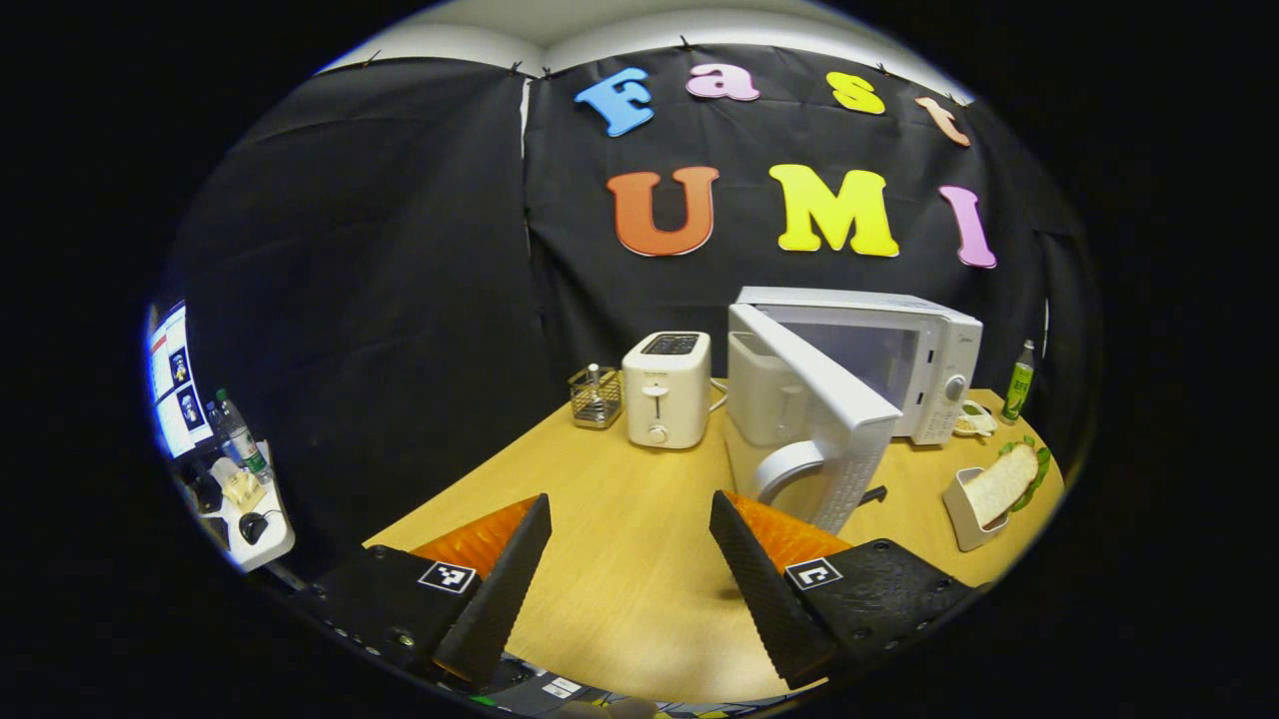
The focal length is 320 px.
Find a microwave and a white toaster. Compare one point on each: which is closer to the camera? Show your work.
Microwave: pixel (903, 343), depth ≈ 37.0 cm
White toaster: pixel (667, 360), depth ≈ 44.8 cm
Compare the depths: 37.0 < 44.8
Closer to the camera: microwave
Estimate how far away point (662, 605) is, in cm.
21.1
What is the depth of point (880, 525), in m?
0.244
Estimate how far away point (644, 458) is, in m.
0.461
